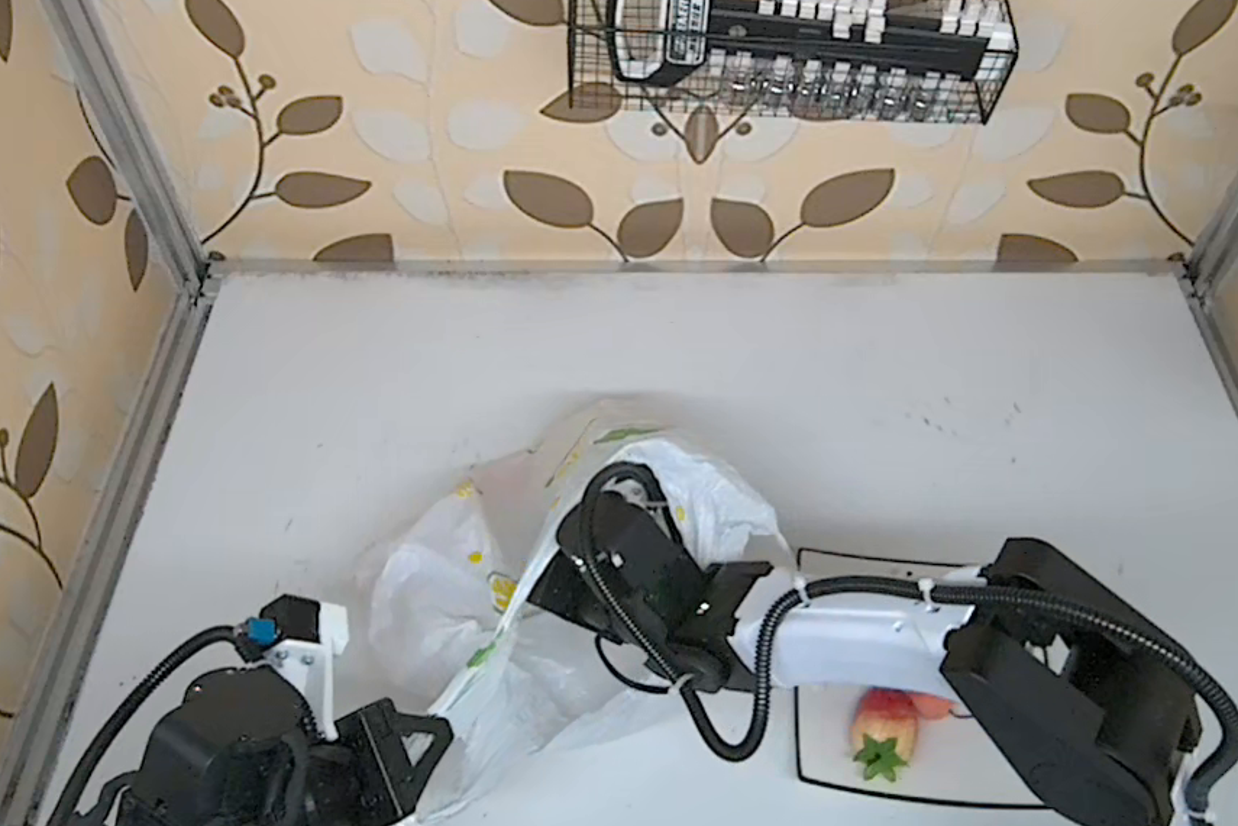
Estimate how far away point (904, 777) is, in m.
0.838
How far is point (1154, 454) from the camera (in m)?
1.068
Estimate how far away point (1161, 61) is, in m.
1.061
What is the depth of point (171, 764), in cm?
49.7
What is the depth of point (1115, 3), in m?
1.001
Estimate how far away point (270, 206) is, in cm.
120.6
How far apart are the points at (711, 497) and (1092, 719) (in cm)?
33.5
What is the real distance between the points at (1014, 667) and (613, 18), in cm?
58.8
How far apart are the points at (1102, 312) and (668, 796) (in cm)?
72.9
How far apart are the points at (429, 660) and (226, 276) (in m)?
0.651
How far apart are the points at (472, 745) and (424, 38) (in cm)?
66.1
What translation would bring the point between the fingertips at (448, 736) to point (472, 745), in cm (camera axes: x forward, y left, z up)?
4.3, -1.0, -2.0
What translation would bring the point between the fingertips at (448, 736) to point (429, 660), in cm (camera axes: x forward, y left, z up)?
9.3, 3.0, 2.6
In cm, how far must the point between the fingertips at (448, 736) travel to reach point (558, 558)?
13.7
